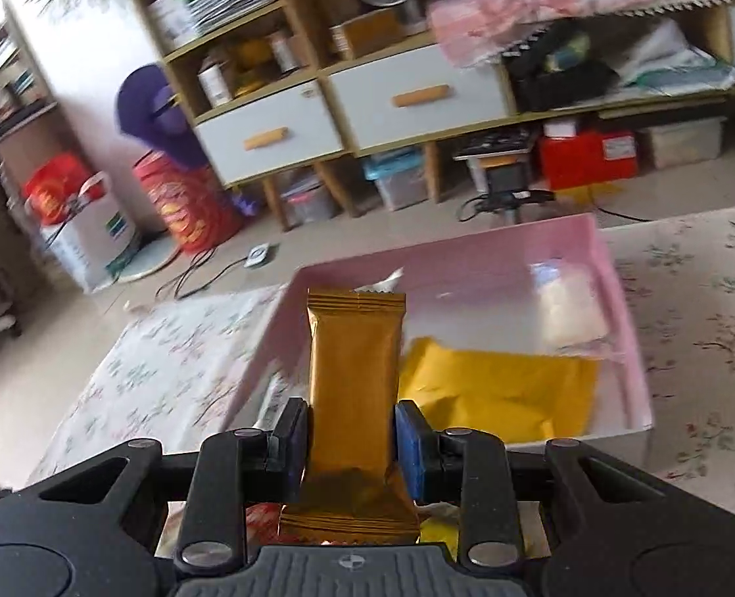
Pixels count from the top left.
**Quick one: depth of pixel [678, 455]?
A. 0.347 m
B. 0.220 m**
B. 0.220 m

**i need the depth for pixel [180, 179]
A. 1.378 m
B. 2.995 m**
A. 1.378 m

**From where this photo was taken, how far away is pixel [359, 232]?
A. 0.285 m
B. 1.247 m
C. 0.596 m
D. 0.136 m**
B. 1.247 m

